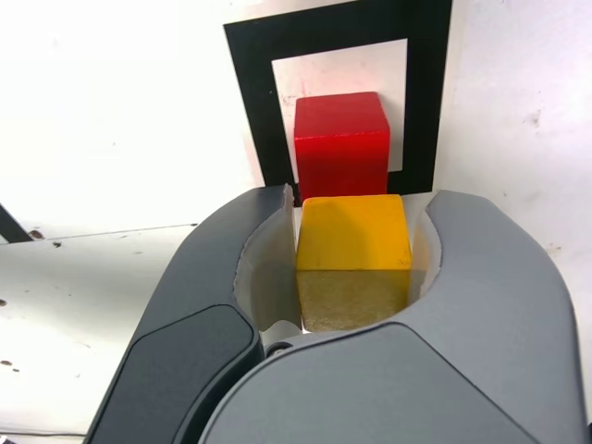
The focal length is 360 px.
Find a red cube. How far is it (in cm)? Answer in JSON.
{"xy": [341, 139], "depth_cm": 14.3}
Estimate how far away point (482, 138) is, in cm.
19.0
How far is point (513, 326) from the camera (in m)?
0.060
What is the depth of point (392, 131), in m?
0.188
